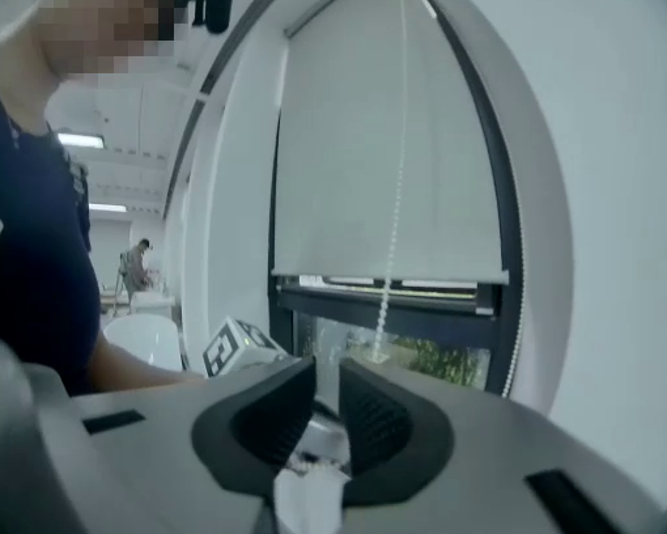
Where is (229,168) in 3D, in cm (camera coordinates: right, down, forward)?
(-38.2, -36.5, 62.4)

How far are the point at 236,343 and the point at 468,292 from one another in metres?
0.43

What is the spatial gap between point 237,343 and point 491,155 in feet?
1.62

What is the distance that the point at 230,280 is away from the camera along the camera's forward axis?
65.0 centimetres

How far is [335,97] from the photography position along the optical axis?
0.52 m

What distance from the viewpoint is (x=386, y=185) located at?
41.9 cm

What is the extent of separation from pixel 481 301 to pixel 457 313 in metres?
0.06

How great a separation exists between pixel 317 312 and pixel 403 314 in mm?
302

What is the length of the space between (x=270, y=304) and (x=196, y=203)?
1.10 meters

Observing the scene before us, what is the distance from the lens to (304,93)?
24.53 inches

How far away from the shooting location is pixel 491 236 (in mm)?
288

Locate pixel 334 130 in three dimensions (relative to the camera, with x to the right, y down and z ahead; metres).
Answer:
(0.005, -0.411, 0.520)

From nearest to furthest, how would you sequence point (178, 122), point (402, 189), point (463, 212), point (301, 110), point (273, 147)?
point (463, 212), point (402, 189), point (301, 110), point (273, 147), point (178, 122)

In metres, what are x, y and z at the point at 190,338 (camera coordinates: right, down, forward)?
(-1.017, 0.519, 1.174)

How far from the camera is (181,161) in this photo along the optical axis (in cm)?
224.8

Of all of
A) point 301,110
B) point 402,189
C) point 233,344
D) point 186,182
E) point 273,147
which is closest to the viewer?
point 233,344

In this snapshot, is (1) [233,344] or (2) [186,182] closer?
(1) [233,344]

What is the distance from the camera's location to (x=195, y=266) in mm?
1238

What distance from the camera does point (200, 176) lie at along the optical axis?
4.132 feet

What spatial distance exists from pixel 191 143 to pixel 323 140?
2420mm

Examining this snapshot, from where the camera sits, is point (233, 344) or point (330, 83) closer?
point (233, 344)

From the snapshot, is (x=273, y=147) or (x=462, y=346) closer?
(x=462, y=346)

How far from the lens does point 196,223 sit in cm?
125.1
